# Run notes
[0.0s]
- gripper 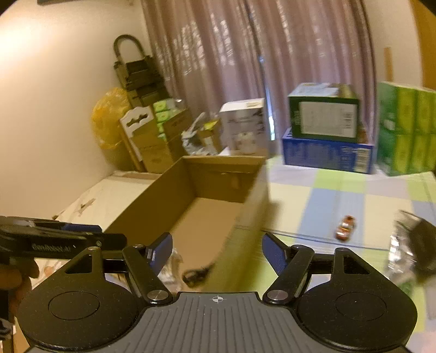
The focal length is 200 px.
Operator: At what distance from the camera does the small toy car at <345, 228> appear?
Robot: 0.34m
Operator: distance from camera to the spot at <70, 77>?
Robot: 1.10m
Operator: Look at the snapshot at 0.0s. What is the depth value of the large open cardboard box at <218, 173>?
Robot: 0.48m
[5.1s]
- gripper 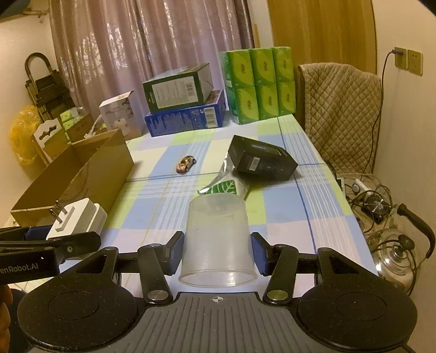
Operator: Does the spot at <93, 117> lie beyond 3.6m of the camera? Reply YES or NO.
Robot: NO
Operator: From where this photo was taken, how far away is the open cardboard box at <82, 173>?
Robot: 0.35m
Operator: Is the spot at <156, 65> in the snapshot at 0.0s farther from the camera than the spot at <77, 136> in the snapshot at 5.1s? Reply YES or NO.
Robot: YES
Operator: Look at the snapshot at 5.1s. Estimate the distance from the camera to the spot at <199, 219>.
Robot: 0.13m
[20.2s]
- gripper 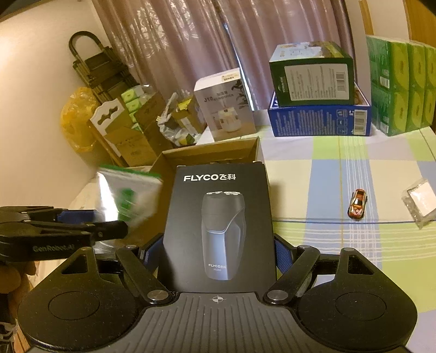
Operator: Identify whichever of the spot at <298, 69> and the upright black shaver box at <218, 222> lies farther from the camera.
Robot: the spot at <298, 69>
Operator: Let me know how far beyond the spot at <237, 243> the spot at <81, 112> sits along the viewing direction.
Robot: 1.00m
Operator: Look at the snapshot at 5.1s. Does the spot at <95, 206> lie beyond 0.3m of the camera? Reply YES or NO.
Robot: NO
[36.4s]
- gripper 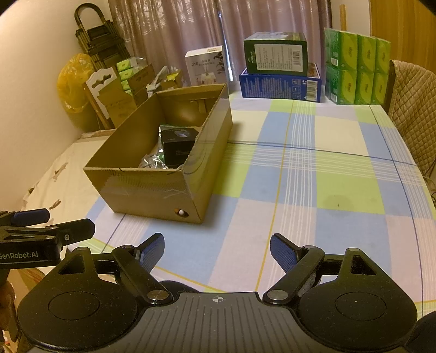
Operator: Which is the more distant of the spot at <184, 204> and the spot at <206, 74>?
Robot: the spot at <206, 74>
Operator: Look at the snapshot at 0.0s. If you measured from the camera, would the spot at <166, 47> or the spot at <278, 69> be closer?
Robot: the spot at <278, 69>
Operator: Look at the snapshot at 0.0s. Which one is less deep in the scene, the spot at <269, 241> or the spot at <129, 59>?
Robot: the spot at <269, 241>
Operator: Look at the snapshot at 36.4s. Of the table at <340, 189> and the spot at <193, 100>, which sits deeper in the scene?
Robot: the spot at <193, 100>
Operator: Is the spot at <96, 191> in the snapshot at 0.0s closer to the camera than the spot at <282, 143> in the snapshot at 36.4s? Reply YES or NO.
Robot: NO
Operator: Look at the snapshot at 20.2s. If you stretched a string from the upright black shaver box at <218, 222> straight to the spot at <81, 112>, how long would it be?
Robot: 1.48m
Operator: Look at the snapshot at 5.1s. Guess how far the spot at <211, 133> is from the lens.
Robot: 0.67m
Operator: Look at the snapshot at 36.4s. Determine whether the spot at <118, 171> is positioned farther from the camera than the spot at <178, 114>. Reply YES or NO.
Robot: NO
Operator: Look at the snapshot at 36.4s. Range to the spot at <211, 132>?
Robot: 0.37m
